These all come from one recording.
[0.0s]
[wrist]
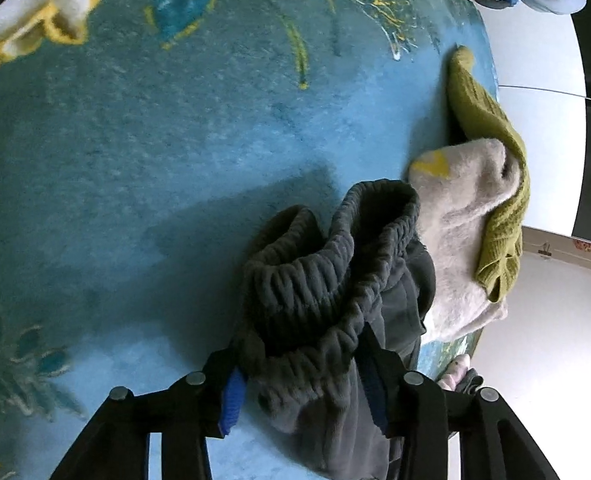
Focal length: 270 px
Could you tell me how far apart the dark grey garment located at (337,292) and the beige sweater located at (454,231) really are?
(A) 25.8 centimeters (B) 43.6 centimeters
(A) 25.8 centimeters
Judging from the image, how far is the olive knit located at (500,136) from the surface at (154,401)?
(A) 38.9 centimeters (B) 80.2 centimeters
(A) 38.9 centimeters
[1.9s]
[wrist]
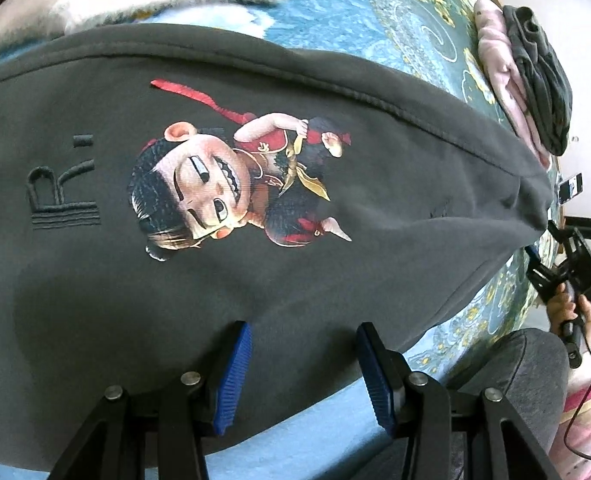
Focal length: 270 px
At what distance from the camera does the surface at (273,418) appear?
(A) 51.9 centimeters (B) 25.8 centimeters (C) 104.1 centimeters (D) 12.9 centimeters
(D) 12.9 centimeters
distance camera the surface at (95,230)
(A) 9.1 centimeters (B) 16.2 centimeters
(A) 9.1 centimeters
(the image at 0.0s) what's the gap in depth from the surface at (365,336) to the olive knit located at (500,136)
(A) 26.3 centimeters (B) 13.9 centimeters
(B) 13.9 centimeters
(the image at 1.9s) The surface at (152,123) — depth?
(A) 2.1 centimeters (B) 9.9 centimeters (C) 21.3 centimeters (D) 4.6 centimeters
(B) 9.9 centimeters
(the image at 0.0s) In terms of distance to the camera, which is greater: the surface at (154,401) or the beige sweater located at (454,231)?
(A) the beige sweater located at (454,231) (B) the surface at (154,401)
(A) the beige sweater located at (454,231)
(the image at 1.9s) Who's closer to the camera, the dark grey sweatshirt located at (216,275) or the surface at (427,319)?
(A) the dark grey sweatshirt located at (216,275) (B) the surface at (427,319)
(A) the dark grey sweatshirt located at (216,275)
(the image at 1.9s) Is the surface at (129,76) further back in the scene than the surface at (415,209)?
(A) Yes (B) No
(B) No
